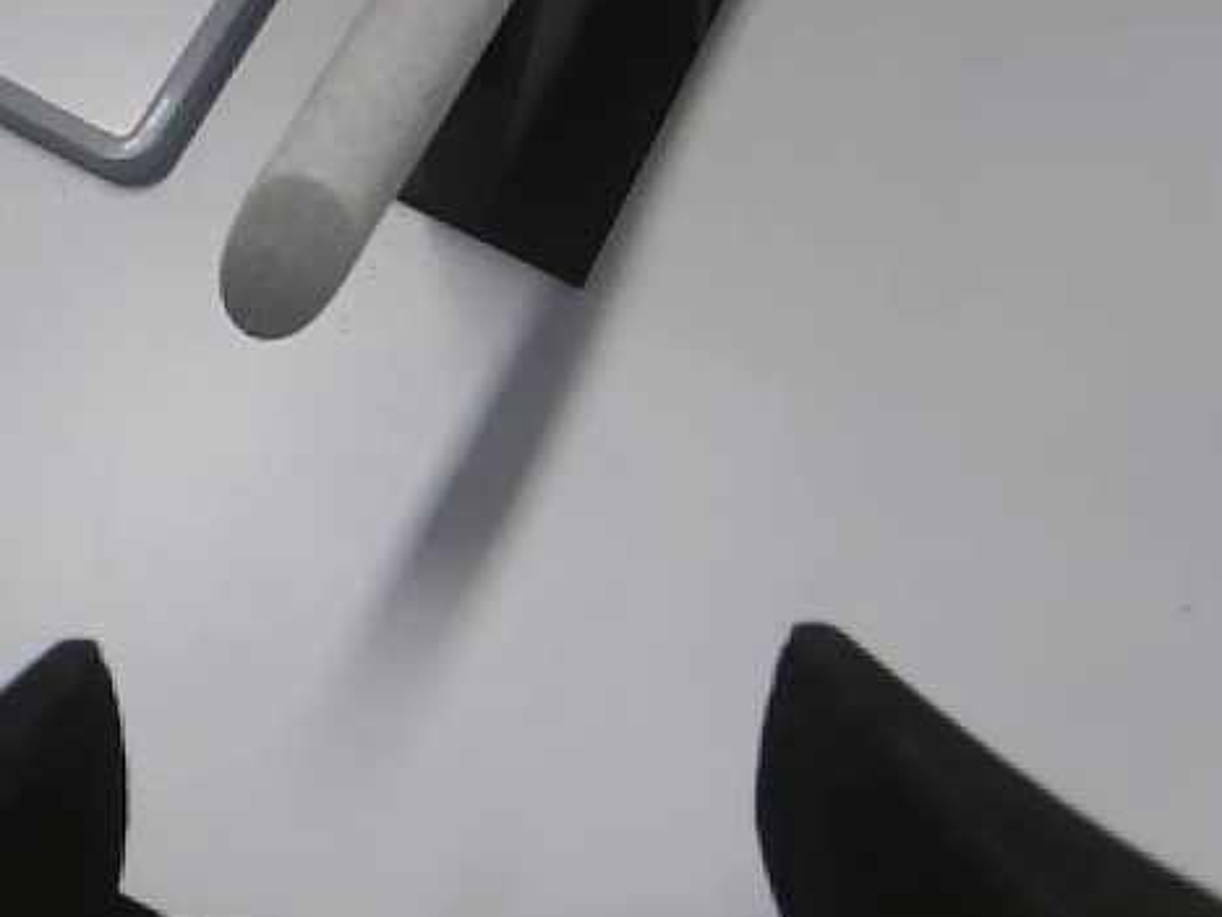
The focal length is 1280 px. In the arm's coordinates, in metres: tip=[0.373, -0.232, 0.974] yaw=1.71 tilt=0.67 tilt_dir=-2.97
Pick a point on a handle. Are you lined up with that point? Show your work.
Handle: at (416, 45)
Spot straight below the gripper: (457, 769)
Gap right in the picture ≈ -0.004 m
Gap up in the picture ≈ 0.099 m
Picture right, in the arm's axes = (cos(yaw), sin(yaw)) = (cos(1.71), sin(1.71)) = (-0.139, 0.990)
Picture up, in the arm's axes = (-sin(yaw), cos(yaw)) = (-0.990, -0.139)
Move = gap right * picture right + gap up * picture up = -0.004 * (-0.139, 0.990) + 0.099 * (-0.990, -0.139) = (-0.097, -0.018) m
Goal = tip + move = (0.373, -0.232) + (-0.097, -0.018) = (0.276, -0.250) m
Distance to move = sqrt((-0.097)^2 + (-0.018)^2) = 0.099 m
Lined up (within 0.02 m)? 0.099 >= 0.02, so no
